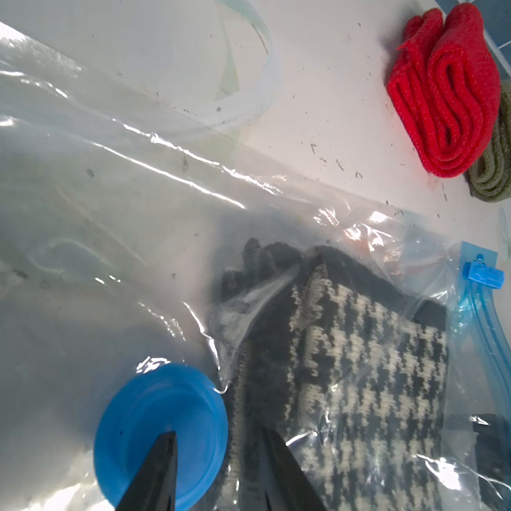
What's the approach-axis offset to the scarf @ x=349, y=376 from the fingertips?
Roughly 4.7 centimetres ahead of the tips.
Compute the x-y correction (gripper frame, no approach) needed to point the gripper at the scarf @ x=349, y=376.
The alignment correction needed for the scarf @ x=349, y=376 in the tool frame is 6.8 centimetres to the right and 2.9 centimetres down.
